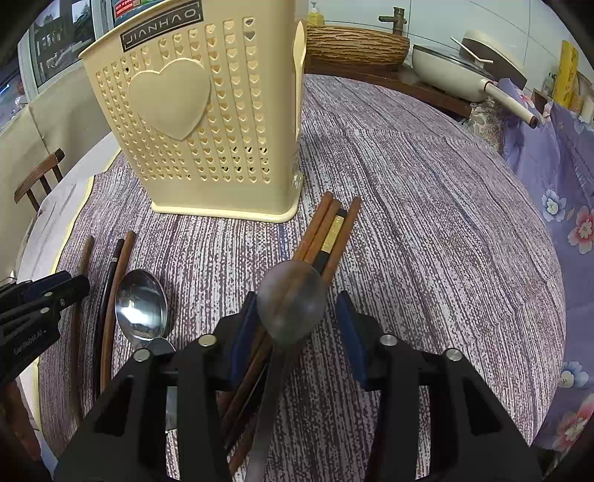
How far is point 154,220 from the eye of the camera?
0.547ft

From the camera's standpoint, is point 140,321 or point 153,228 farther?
point 153,228

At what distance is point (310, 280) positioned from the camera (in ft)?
0.372

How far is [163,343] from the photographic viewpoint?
9.1 centimetres

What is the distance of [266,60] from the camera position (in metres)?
0.074

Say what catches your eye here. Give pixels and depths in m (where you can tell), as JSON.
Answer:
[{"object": "dull grey spoon", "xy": [291, 307], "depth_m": 0.106}, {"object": "wicker basket", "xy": [356, 44]}, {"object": "pan", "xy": [449, 70]}]

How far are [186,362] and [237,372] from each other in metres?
0.018

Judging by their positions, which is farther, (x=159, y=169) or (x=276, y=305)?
(x=159, y=169)

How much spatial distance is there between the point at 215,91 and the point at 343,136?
0.178m

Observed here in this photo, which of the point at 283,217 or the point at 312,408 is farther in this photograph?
the point at 283,217

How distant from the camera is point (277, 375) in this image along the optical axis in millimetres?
100

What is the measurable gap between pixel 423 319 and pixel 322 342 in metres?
0.063

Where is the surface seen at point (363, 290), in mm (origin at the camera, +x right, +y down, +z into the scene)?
(39, 30, 131)

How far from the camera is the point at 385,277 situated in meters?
0.135

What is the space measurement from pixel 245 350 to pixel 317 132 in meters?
0.234

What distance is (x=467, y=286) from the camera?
126 mm

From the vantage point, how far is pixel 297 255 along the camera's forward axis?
0.454 feet

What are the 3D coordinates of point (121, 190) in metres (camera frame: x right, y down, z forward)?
(-0.197, -0.055, 0.195)
